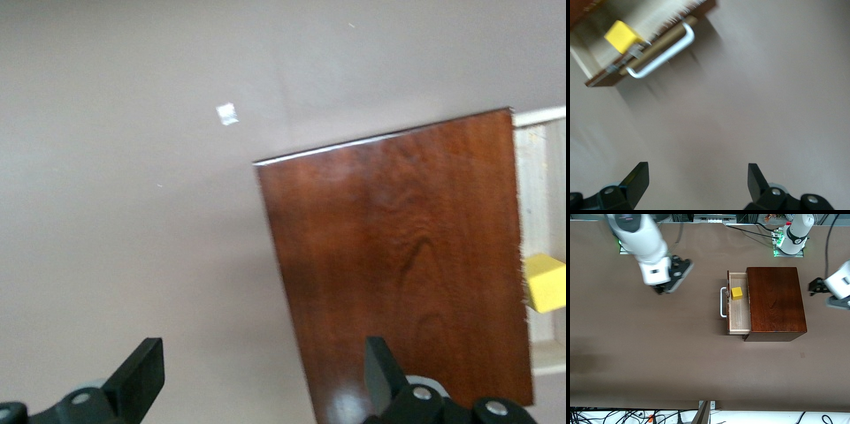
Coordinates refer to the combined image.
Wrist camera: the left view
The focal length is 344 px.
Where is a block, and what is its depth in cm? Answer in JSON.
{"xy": [547, 282], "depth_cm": 40.6}
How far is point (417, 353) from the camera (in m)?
0.388
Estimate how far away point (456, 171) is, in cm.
34.0
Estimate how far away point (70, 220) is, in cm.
60.3
